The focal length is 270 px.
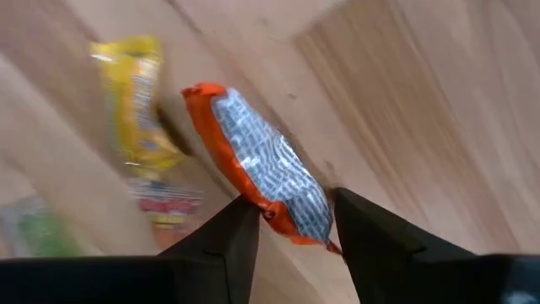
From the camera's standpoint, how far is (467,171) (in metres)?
0.100

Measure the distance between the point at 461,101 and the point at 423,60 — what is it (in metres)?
0.019

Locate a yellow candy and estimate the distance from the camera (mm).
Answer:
[136, 97], 103 mm

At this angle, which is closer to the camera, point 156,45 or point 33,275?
point 33,275

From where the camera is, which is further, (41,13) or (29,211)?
(29,211)

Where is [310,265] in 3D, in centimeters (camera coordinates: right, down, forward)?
(1.7, 5.5, 13.4)

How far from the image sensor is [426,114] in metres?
0.093

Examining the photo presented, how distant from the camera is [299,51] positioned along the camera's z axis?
0.092m

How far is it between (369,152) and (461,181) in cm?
3.6

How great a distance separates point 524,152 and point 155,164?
138mm

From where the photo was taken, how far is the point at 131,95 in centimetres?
10.2

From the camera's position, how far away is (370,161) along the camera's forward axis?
10.5 cm

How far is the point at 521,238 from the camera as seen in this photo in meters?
0.108

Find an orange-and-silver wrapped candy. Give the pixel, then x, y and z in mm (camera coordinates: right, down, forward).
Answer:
(257, 160), at (-6, 3, 91)

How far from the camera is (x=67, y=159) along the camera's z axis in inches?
5.17

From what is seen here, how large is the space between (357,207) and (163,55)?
0.283ft

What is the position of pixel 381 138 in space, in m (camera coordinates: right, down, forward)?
(0.039, -0.005, 0.100)

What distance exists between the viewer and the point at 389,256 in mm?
67

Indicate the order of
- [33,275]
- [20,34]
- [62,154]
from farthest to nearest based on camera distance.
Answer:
[62,154] > [20,34] > [33,275]
